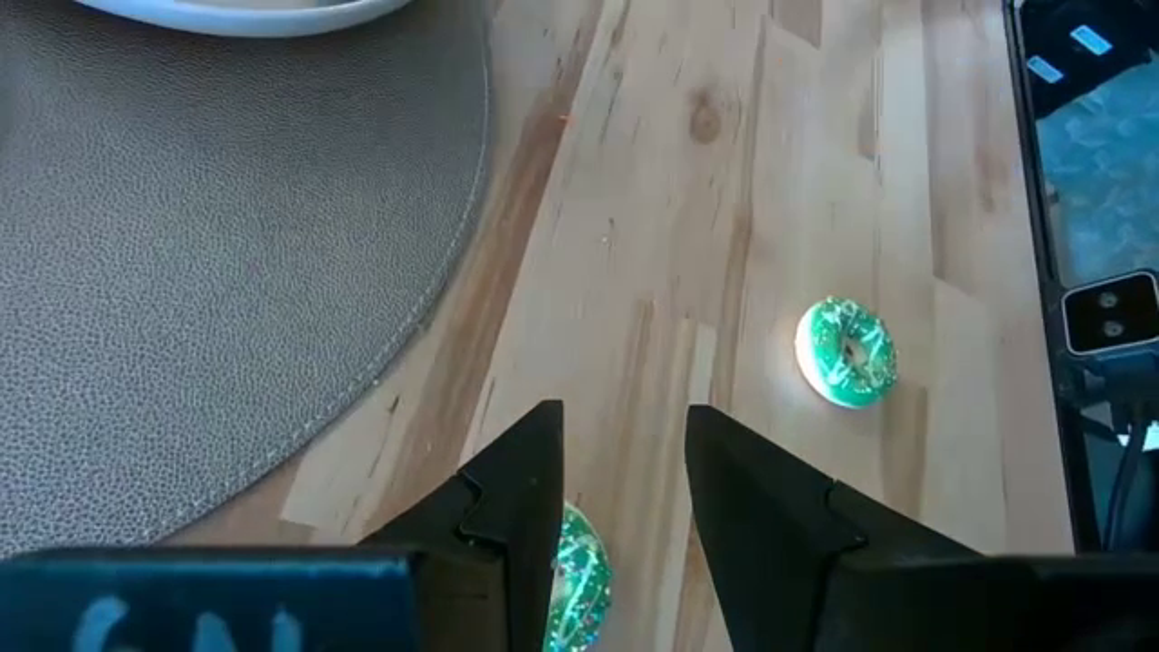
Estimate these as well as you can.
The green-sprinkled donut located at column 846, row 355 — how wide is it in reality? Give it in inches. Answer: 1.9 inches
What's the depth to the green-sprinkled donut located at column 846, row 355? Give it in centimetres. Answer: 24.9 centimetres
